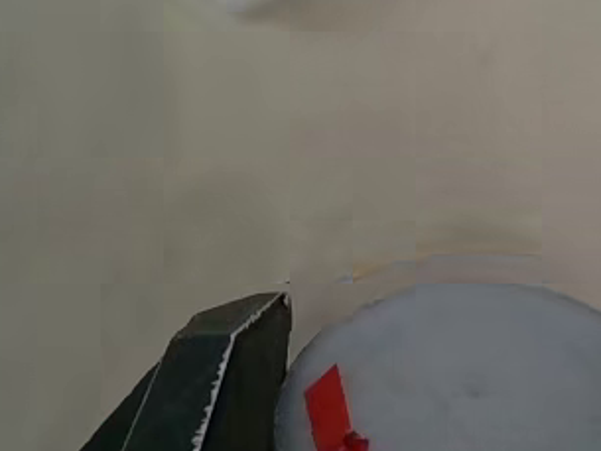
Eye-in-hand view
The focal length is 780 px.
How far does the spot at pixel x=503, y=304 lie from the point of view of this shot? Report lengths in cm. 9.3 cm
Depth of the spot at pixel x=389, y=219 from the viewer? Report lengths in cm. 12.8 cm
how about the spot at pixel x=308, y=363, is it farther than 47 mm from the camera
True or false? true
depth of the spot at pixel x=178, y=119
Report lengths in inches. 5.6 in
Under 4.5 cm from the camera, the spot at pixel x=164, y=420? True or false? false
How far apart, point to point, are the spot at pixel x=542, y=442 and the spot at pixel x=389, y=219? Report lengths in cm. 5.8 cm
